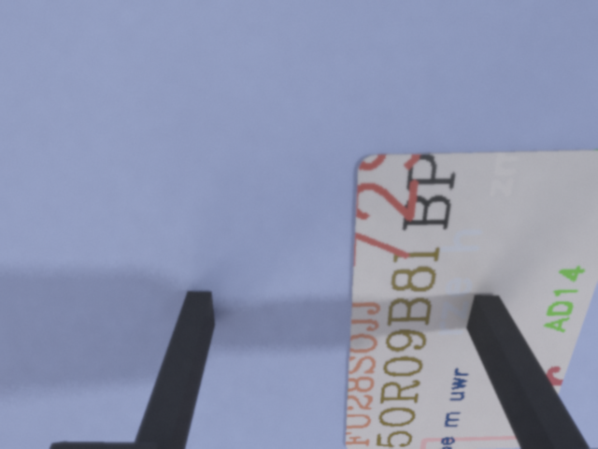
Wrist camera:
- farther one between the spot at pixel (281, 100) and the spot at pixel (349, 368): spot at pixel (349, 368)
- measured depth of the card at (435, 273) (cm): 10.0
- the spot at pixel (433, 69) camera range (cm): 8.1
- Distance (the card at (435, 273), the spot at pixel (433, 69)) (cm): 4.3
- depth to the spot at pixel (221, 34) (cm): 7.8
